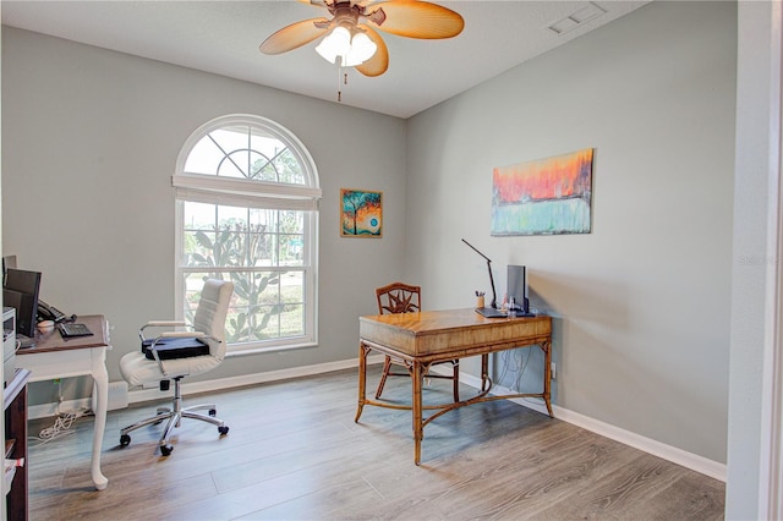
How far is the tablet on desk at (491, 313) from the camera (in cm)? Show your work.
Endpoints: (476, 312), (507, 312)
Physical size ~ 22.9 cm
Apparent size = 507 - 476 = 31 px
Focal length ~ 400 px
Distance from the camera = focal length * physical size / apparent size = 400 * 22.9 / 31 = 295.5 cm
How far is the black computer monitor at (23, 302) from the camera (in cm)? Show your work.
Endpoints: (25, 269), (17, 334)
Physical size ~ 32.9 cm
Apparent size = sqrt((25 - 17)**2 + (334 - 269)**2) = 65 px
Distance from the camera = focal length * physical size / apparent size = 400 * 32.9 / 65 = 202.5 cm
